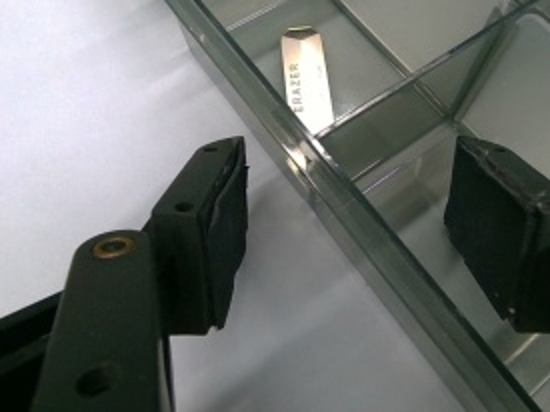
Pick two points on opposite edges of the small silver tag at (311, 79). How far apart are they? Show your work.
Real size ≈ 1.1 cm
Edges: (284, 83), (326, 77)
Size in the image = √((326 - 284)² + (83 - 77)²) = 42 px
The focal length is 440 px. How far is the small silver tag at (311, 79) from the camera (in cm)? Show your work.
Distance from the camera = focal length × real size / size in the image = 440 × 1.1 / 42 = 11.5 cm
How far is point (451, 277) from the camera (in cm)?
10.4
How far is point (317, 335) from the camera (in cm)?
9.9
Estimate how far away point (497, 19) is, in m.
0.09
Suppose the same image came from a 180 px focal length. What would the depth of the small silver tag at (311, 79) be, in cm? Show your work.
Distance from the camera = focal length × real size / size in the image = 180 × 1.1 / 42 = 4.7 cm
